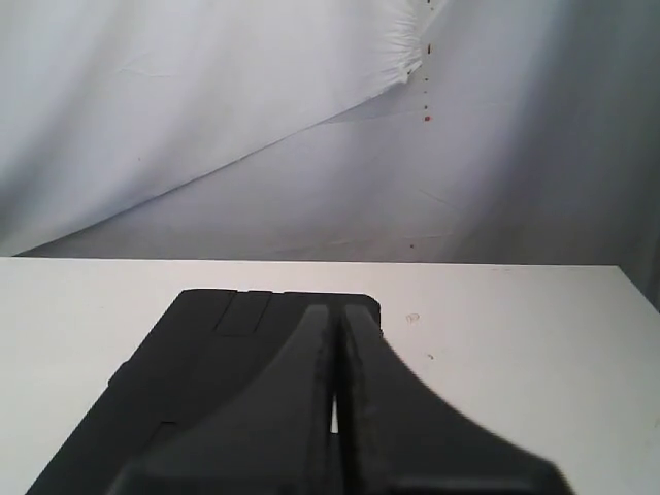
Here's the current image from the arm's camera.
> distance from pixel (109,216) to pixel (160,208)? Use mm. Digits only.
98
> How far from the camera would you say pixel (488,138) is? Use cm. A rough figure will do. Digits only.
87
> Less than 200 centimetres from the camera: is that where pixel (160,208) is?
yes
